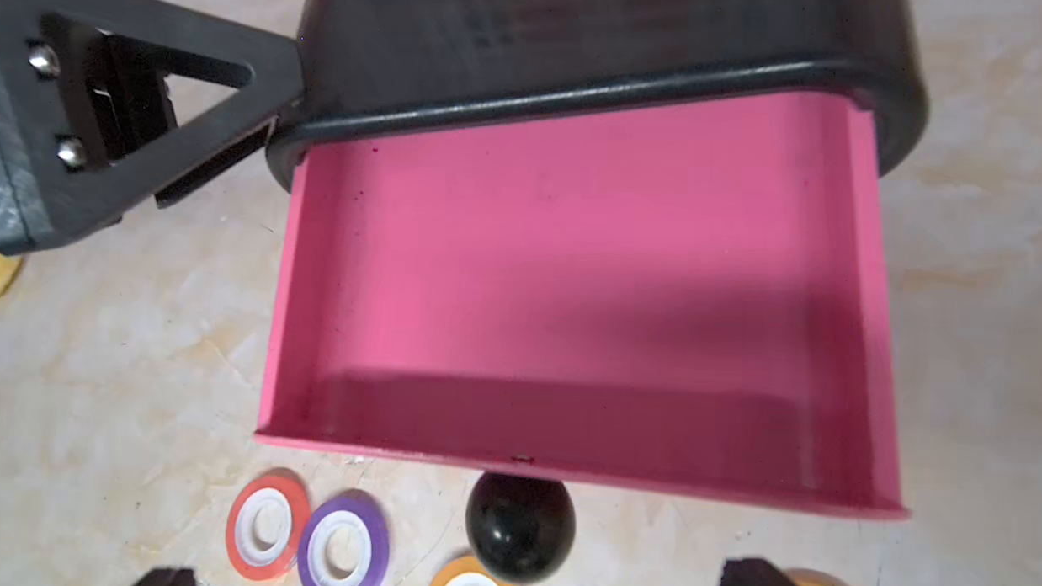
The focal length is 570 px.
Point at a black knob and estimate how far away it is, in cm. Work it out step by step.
Pixel: (521, 510)
Opposite edges: (466, 523), (573, 537)
Size in the image = sqrt((573 - 466)^2 + (537 - 523)^2) = 108 px
True size ≈ 3.0 cm
Depth = focal length * true size / size in the image = 570 * 3.0 / 108 = 15.8 cm
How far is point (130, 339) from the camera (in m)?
0.443
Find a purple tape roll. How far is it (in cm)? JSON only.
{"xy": [353, 514], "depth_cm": 32.2}
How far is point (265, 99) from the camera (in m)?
0.174
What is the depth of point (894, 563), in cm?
23.8
